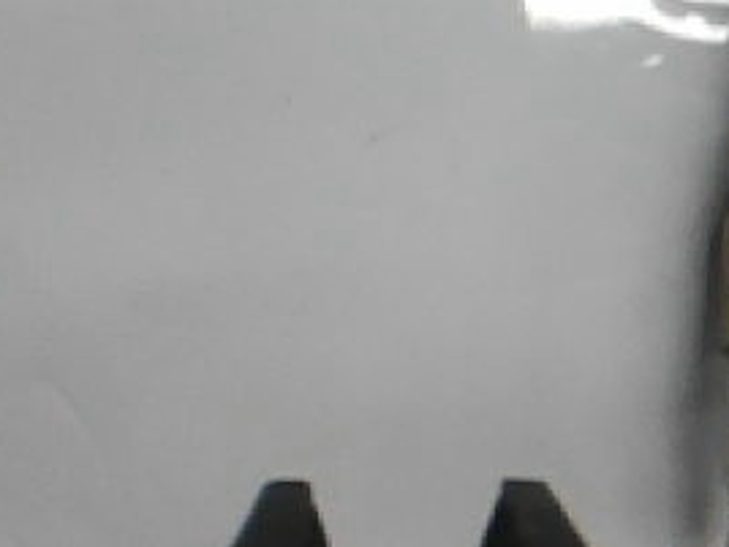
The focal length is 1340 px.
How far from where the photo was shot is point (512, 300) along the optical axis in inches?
10.02

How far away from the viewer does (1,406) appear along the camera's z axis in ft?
0.86

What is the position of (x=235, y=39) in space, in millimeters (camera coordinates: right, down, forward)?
(-24, -43, 248)

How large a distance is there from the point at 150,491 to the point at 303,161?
0.07 metres

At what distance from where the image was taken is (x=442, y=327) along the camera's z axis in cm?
25.6

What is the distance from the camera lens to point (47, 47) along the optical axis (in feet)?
0.82

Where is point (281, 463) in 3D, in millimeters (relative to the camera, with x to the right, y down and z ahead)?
(-16, 37, 263)

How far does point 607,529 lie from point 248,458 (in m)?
0.07

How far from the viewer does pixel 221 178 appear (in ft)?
0.83

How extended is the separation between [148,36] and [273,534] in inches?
6.41

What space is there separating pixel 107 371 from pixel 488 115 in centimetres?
8.8

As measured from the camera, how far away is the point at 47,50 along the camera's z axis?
24.9 centimetres

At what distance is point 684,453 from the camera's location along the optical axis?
25.9 centimetres

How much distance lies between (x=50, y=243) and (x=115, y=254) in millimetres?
12

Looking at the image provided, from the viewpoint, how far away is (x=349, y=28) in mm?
246

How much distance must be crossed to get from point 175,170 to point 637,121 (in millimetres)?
87

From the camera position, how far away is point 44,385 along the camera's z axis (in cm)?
26.2

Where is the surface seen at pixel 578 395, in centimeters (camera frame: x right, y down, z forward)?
(4.1, 2.3, 25.8)
